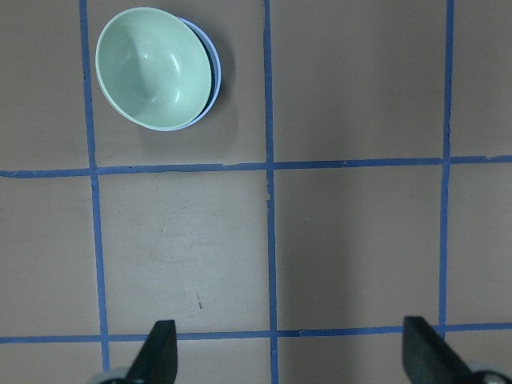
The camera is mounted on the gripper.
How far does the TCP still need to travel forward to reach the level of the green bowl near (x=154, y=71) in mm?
Approximately 341 mm
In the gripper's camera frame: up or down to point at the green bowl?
Up
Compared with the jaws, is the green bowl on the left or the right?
Left
